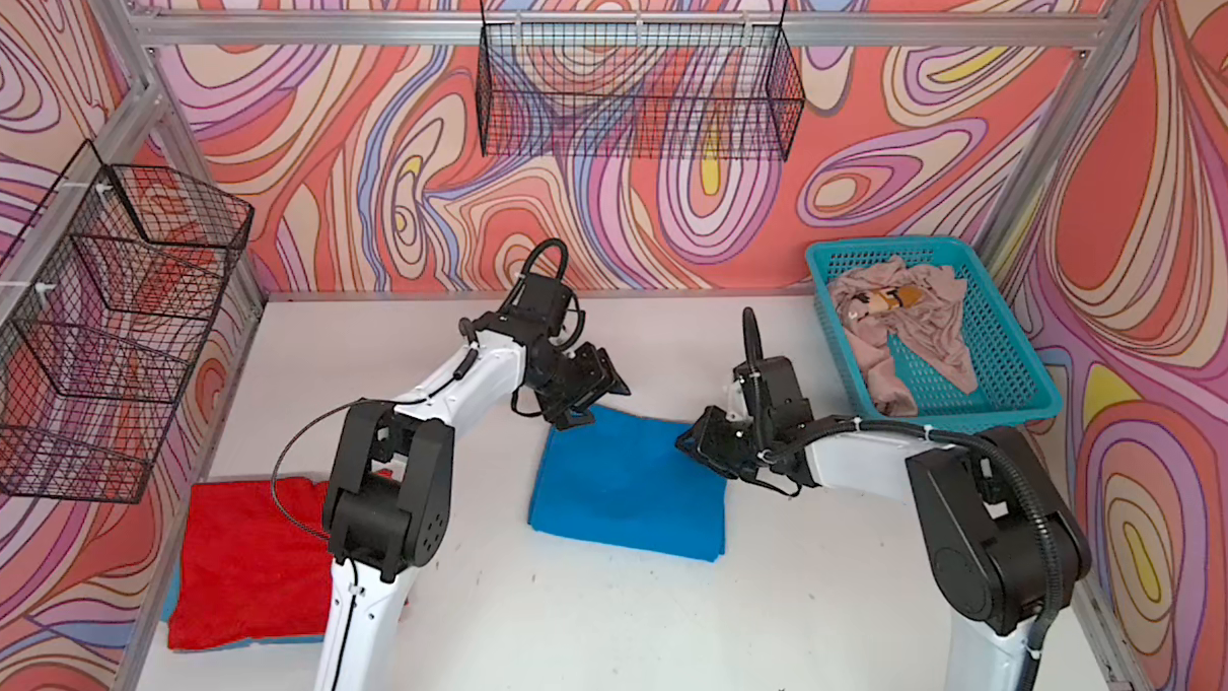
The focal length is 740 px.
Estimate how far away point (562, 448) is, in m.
1.007
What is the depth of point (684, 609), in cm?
89.9
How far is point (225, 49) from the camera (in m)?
0.959
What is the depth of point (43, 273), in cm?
72.7
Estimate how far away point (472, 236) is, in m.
1.198
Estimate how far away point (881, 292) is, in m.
1.164
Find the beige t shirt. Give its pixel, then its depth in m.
(923, 306), 1.177 m
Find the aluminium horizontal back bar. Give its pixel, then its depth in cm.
(150, 29), 90.7 cm
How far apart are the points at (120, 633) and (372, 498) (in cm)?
54.1
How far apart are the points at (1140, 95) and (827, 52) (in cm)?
37.4
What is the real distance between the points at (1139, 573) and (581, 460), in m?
0.697
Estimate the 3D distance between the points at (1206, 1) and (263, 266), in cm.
130.2
